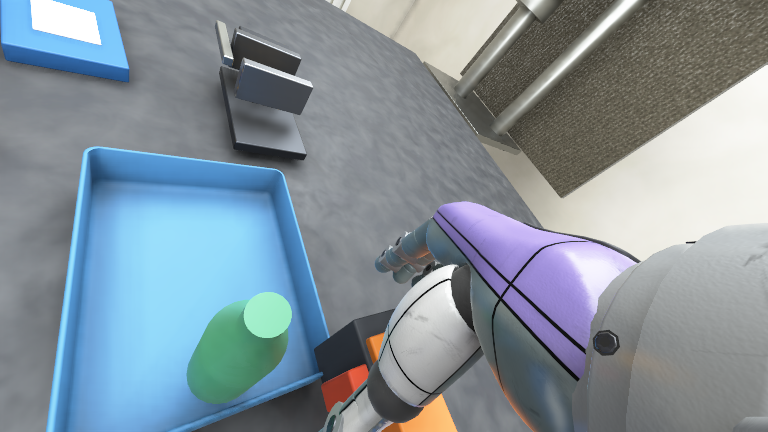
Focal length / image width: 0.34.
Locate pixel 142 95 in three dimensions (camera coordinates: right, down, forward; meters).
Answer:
(-0.288, -0.144, 0.340)

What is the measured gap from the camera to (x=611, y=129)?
3.624 ft

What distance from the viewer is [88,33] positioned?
32.2cm

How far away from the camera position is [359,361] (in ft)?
0.624

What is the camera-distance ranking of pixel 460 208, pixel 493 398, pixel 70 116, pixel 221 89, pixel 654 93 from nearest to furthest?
pixel 460 208, pixel 70 116, pixel 493 398, pixel 221 89, pixel 654 93

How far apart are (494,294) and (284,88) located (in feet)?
1.300

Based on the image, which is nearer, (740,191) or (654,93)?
(654,93)

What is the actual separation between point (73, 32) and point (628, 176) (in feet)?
6.019

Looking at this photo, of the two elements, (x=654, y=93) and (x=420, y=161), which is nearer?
(x=420, y=161)

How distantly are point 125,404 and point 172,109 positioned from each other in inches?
12.54

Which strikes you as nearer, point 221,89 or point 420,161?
point 221,89

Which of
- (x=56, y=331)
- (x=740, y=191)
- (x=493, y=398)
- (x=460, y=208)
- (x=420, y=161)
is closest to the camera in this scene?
(x=460, y=208)

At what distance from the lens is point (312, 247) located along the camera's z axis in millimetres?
350

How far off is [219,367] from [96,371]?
0.402 feet

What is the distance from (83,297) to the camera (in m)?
0.204

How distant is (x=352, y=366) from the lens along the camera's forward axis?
19.6 cm

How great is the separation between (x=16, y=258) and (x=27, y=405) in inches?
3.98

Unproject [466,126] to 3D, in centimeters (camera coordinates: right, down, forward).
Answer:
(30.6, -33.2, 105.7)

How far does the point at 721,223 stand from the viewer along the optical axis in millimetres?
1143

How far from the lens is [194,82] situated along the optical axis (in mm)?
401

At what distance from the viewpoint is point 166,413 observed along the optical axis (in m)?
0.194

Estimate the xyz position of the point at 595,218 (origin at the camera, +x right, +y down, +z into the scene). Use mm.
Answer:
(1078, 13, 1454)

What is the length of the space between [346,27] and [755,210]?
165.2 cm
